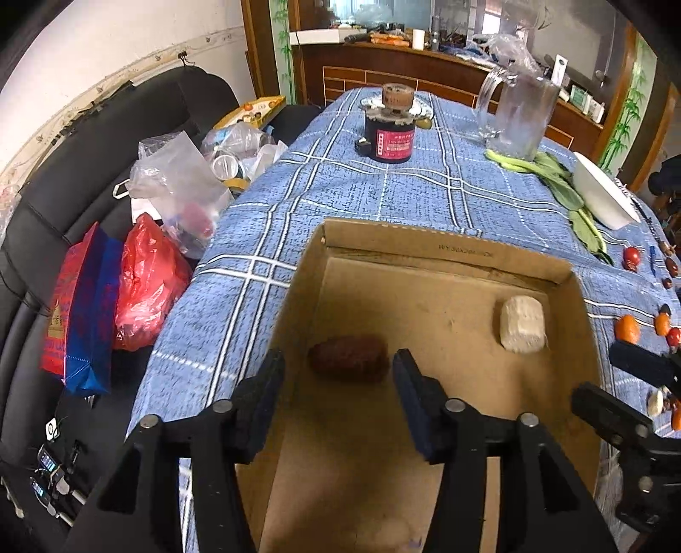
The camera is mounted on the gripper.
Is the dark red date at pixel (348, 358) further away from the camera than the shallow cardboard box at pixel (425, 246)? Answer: no
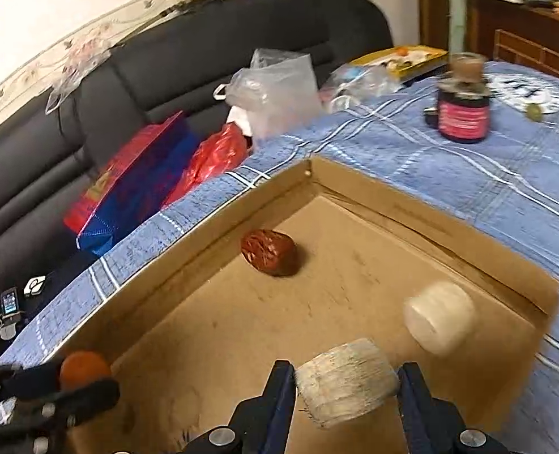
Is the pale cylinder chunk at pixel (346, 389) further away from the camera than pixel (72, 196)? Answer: no
